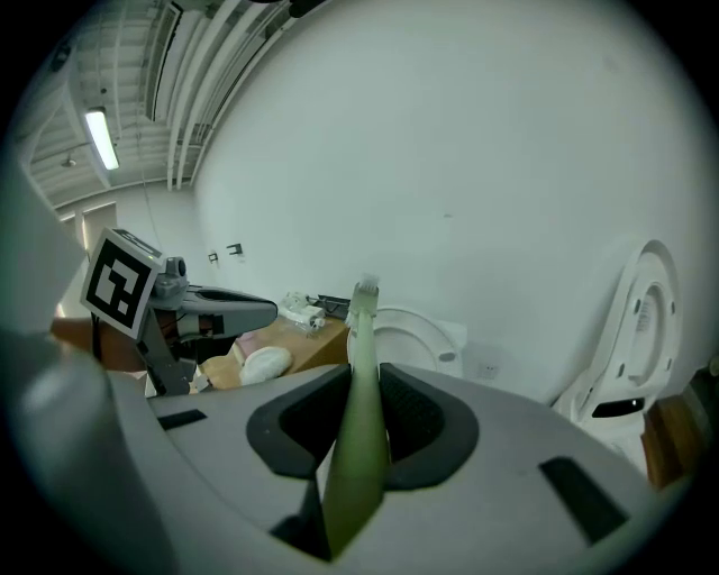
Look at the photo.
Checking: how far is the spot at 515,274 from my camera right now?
approximately 17.0 inches
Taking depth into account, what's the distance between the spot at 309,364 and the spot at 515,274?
approximately 29.3 inches
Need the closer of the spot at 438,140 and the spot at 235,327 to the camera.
the spot at 235,327
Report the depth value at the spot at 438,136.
approximately 16.3 inches
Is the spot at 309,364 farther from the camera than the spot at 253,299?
yep
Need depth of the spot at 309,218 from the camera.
approximately 32.2 inches
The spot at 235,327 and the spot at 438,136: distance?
approximately 27.2 inches
